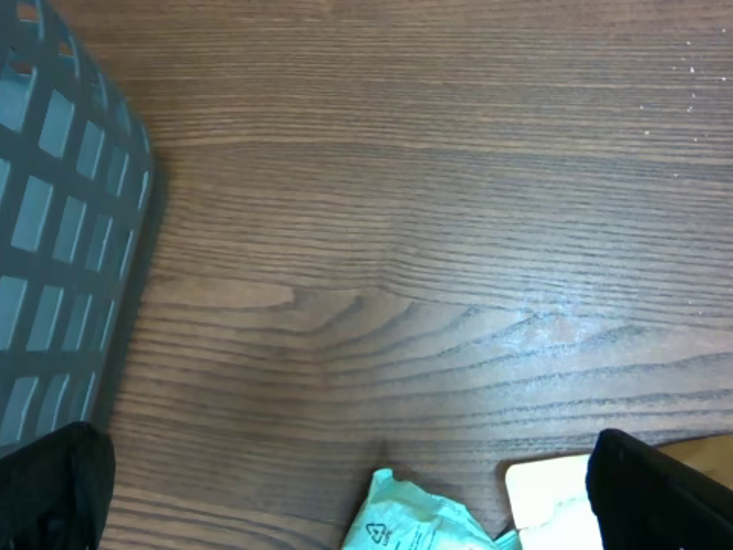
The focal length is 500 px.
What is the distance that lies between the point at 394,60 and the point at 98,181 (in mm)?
185

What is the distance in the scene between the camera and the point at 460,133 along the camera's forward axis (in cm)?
28.9

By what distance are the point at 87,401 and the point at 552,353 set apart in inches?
9.20

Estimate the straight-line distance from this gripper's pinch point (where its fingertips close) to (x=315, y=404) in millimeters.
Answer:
179

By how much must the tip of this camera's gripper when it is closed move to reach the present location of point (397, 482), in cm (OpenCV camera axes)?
(2.1, 7.1, 15.6)

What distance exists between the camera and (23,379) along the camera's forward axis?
18.1 cm

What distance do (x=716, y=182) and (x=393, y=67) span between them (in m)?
0.19

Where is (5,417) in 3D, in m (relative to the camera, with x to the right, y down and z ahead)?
(-0.132, 0.052, 0.175)

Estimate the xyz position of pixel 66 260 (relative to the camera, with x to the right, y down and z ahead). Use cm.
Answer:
(-12.0, -0.6, 19.3)

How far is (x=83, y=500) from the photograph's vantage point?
0.09m

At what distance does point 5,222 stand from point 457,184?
0.705ft

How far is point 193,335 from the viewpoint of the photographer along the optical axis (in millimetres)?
281

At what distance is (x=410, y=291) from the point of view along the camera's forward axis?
10.85 inches

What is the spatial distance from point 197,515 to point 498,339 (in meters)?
0.19

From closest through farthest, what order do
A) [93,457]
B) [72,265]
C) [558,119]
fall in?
[93,457]
[72,265]
[558,119]

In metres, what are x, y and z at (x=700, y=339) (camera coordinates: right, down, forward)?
(0.170, 0.033, 0.259)

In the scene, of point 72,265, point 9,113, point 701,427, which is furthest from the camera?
point 701,427

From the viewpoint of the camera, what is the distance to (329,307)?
0.910 feet

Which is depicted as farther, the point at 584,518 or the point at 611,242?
the point at 611,242

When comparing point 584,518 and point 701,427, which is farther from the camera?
point 701,427

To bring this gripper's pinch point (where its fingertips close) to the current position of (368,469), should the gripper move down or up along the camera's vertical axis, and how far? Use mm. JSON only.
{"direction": "down", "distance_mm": 69}

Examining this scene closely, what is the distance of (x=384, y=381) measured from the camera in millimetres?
268

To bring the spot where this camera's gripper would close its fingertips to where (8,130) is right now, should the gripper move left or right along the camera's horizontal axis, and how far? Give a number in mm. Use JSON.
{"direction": "left", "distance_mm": 110}

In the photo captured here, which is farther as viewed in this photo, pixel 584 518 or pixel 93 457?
pixel 584 518

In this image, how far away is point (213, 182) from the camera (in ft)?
0.97

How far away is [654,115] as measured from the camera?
28.2 cm
